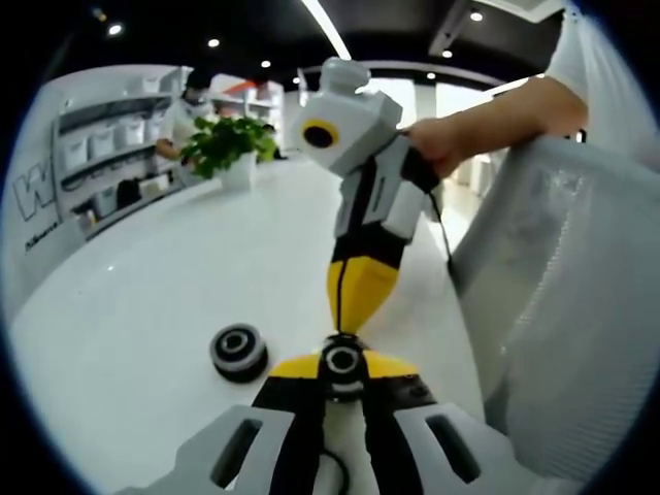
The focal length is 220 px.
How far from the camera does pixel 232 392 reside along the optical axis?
0.376 ft

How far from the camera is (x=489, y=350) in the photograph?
141 mm

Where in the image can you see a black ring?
[220,356]

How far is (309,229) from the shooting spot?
0.348 meters

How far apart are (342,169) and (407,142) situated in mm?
65

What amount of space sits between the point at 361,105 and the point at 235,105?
359.9cm

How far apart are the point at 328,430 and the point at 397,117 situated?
0.703 ft

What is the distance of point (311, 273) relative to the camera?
0.240 metres

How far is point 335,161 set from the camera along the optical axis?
166 millimetres

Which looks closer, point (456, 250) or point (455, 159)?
point (455, 159)

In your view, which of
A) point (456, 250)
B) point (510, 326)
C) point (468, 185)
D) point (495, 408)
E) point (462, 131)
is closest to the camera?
point (495, 408)

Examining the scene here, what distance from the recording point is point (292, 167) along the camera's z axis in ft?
3.856

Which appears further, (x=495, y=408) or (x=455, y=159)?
(x=455, y=159)

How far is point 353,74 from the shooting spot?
117 mm

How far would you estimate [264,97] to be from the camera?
3.121 meters

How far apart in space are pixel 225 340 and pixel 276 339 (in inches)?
1.66

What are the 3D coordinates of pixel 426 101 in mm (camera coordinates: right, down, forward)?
(1969, -3345, 3702)

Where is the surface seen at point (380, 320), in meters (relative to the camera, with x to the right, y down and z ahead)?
(0.036, 0.056, 0.175)
